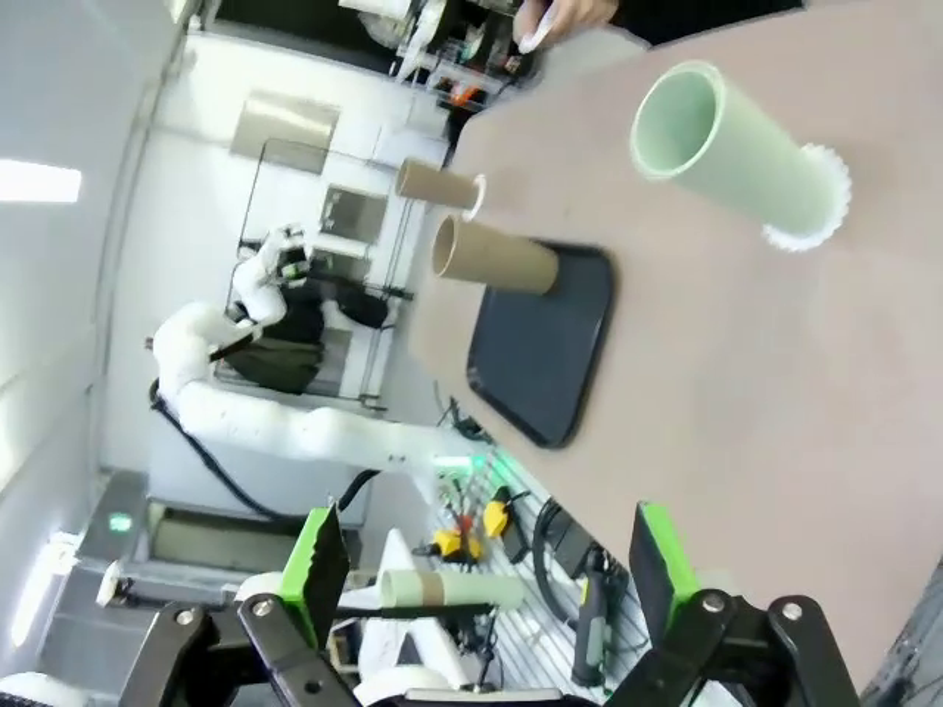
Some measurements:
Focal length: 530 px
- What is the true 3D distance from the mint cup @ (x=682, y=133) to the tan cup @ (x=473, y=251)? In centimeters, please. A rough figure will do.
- 34 centimeters
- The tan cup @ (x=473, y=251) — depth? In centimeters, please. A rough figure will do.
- 65 centimeters
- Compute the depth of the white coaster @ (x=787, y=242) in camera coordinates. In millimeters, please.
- 386 millimeters
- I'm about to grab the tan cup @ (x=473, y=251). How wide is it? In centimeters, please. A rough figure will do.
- 7 centimeters
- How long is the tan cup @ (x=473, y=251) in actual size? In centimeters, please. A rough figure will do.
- 17 centimeters
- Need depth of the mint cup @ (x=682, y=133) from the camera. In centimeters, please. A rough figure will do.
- 35 centimeters
